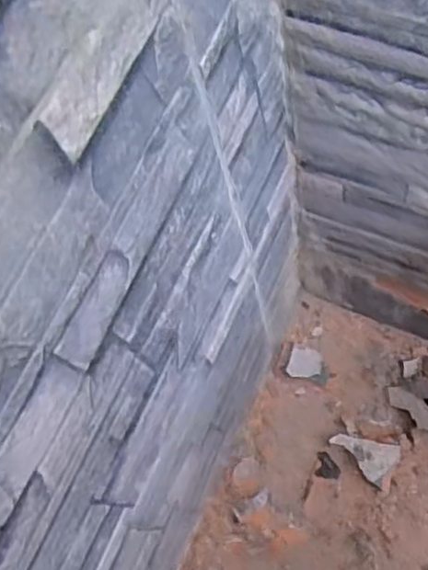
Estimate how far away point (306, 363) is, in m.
0.524
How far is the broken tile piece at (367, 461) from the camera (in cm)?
50.7
